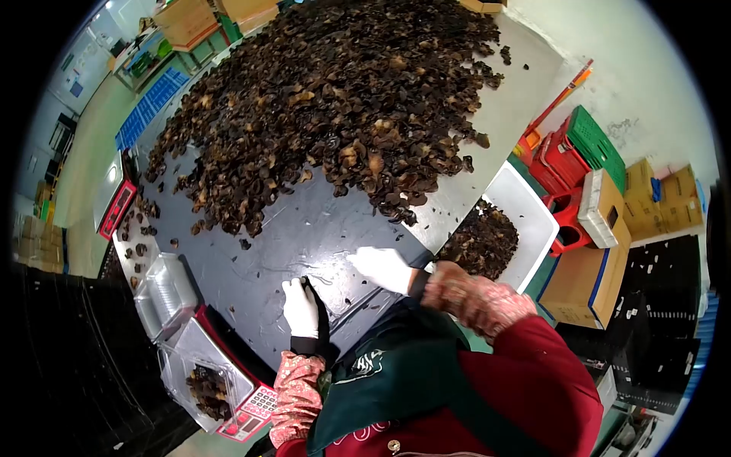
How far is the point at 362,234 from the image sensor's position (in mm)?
538

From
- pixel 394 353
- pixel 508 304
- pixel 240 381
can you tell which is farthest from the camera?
pixel 240 381

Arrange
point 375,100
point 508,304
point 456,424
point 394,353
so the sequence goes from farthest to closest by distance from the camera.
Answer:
point 375,100
point 508,304
point 394,353
point 456,424

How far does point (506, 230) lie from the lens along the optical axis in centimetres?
97.5

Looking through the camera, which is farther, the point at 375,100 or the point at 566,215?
the point at 566,215

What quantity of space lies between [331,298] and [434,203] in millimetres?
336

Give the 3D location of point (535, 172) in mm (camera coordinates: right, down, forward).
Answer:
(1215, -485, 1345)

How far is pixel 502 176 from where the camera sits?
85.1 cm

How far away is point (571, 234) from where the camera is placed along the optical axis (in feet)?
6.16

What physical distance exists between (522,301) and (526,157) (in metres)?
1.58

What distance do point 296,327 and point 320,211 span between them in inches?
10.80

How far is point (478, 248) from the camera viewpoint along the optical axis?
37.04 inches

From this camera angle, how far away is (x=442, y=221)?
550mm

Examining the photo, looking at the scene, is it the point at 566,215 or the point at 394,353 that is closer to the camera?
the point at 394,353

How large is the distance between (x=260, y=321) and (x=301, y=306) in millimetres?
161

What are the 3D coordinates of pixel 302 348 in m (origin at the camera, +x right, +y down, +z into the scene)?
(-0.132, 0.216, 0.409)

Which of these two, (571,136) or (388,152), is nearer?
(388,152)

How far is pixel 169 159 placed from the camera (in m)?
0.56

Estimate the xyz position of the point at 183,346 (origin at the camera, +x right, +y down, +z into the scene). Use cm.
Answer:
(-45.8, 26.5, 38.7)

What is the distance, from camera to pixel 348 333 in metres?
0.51

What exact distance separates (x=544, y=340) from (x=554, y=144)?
5.212ft

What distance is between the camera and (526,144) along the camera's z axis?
1.35 metres

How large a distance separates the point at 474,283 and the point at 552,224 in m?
0.71
